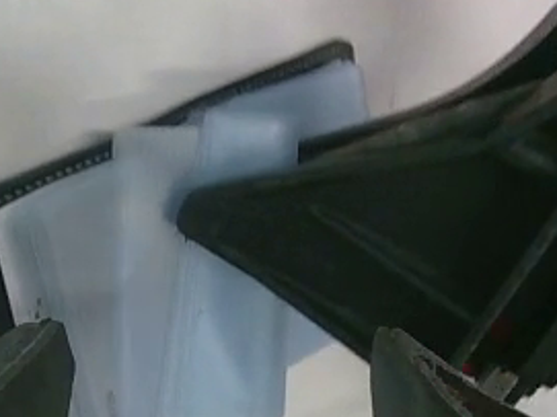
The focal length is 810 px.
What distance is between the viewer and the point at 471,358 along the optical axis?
194mm

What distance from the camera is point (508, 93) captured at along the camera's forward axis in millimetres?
203

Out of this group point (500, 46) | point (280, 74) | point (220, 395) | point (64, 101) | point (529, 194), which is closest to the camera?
point (529, 194)

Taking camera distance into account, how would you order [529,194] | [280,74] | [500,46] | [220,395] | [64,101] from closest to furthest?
[529,194]
[64,101]
[220,395]
[280,74]
[500,46]

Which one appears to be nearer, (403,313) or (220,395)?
(403,313)

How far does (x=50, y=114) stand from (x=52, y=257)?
0.124ft

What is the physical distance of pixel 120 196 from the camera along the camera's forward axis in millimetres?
220

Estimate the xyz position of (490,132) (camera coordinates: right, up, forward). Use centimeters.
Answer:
(4.8, 1.7, 18.8)

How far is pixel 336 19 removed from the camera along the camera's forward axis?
28.1cm

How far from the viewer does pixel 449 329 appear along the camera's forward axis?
0.645ft

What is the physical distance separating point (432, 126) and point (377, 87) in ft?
0.341

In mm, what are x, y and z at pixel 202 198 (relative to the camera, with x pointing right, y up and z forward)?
(-20, 3, 210)

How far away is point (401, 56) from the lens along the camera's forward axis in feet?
1.027

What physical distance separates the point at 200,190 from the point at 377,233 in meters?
0.048

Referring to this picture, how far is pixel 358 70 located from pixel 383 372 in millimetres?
174

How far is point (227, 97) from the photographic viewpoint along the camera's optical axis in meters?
0.246

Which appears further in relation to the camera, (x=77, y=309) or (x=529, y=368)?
(x=77, y=309)

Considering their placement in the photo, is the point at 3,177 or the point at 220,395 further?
the point at 220,395

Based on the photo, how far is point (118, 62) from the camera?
21.8 cm

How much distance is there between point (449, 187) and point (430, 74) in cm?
14.7

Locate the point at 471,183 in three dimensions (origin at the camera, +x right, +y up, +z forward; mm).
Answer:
(45, 6, 190)

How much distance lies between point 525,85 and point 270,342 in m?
0.101

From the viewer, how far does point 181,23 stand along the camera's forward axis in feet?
0.762
